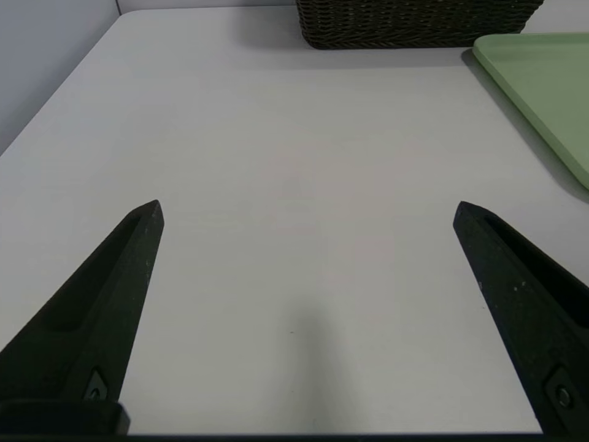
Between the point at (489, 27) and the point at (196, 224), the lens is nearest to the point at (196, 224).
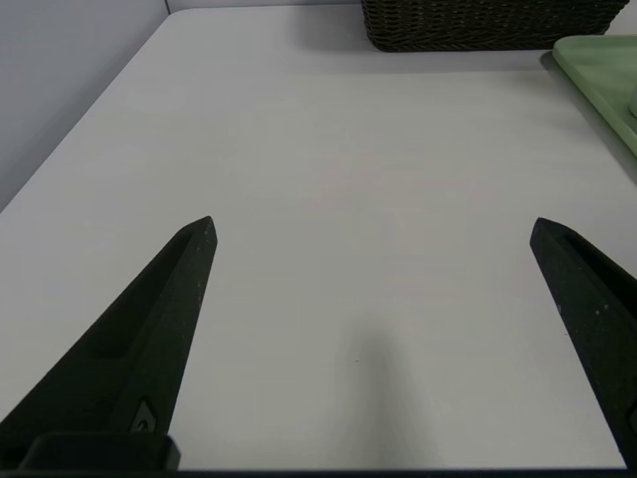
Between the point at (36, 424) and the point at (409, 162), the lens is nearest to the point at (36, 424).
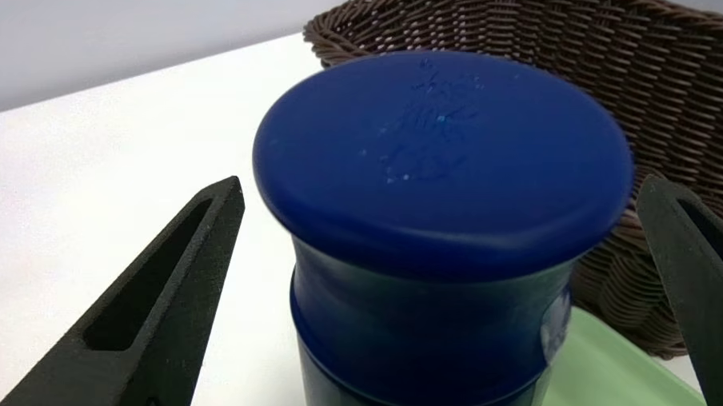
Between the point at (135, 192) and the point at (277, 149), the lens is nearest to the point at (277, 149).
